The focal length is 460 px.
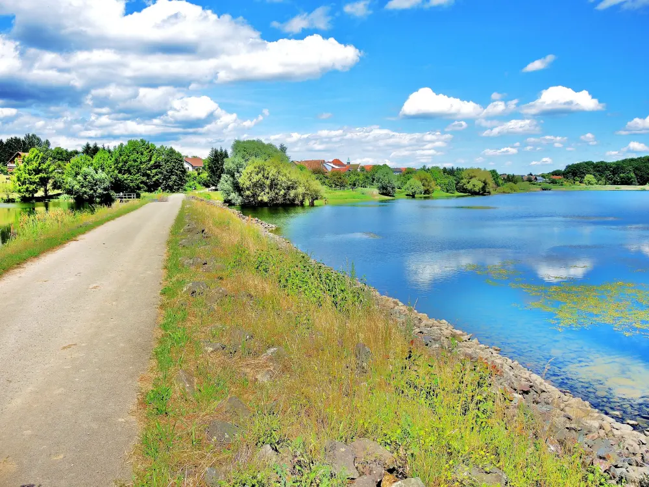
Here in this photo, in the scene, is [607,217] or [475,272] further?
[607,217]

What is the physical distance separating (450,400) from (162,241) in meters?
17.4

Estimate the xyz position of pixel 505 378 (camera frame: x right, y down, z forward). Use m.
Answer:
(3.69, 2.74, 9.28)

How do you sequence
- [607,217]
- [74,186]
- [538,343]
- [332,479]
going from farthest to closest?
[74,186] > [607,217] > [538,343] > [332,479]

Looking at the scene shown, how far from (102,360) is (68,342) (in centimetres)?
124

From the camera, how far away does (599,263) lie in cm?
2508

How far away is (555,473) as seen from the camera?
5676 millimetres

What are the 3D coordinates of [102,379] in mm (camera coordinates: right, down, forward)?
(-3343, 2045, 6859)

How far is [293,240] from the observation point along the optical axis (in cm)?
3569

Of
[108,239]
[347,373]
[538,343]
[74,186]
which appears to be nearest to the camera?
[347,373]

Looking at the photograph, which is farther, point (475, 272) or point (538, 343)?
point (475, 272)

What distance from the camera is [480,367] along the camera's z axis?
8766 mm

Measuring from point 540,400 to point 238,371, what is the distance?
19.4ft

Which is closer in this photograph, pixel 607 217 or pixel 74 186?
pixel 607 217

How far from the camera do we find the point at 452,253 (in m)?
29.5

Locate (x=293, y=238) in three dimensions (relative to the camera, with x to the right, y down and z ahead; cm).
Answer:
(-250, -39, 3700)

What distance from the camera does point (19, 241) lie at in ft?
60.8

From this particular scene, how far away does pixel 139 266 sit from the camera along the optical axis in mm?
15219

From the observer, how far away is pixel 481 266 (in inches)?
985

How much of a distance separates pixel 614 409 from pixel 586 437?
2.85 m

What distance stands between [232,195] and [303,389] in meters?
73.1

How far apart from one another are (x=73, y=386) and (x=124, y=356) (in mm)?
1162

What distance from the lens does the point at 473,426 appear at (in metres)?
6.60
